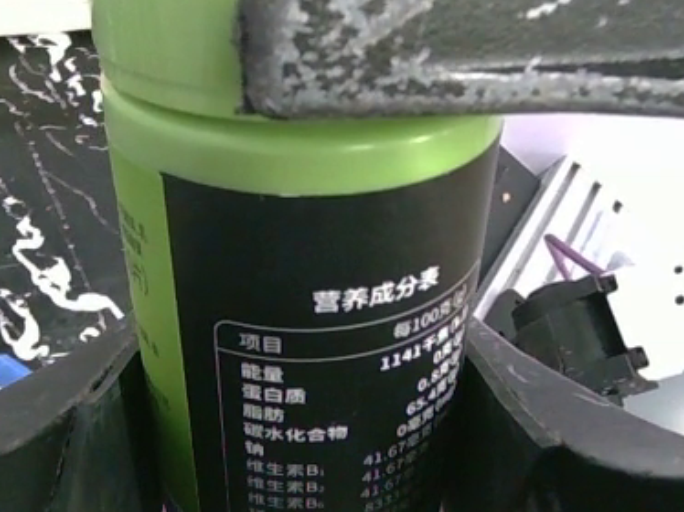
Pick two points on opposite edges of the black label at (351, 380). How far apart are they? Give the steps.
Physical size: about 3.7 cm
Opposite edges: (190, 396), (457, 371)
Size in pixels = sqrt((457 - 190)^2 + (396 - 371)^2) = 268 px
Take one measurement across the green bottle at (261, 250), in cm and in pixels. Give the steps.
Physical size: about 4.6 cm
Opposite edges: (128, 270), (485, 219)
Size in pixels = sqrt((485 - 128)^2 + (270 - 219)^2) = 361 px
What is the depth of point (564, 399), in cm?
9.0
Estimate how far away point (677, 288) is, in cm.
40.5
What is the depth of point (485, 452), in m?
0.098
